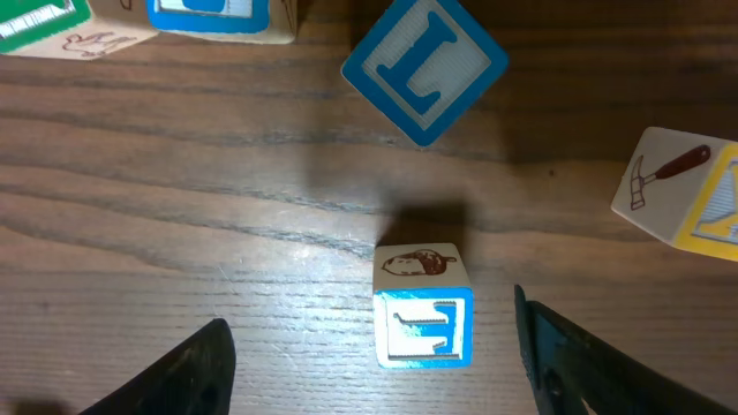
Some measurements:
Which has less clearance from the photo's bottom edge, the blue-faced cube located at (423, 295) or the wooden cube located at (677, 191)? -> the blue-faced cube
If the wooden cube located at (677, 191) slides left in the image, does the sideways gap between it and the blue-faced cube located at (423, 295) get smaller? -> yes
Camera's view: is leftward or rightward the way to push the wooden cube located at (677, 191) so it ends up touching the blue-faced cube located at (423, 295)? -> leftward
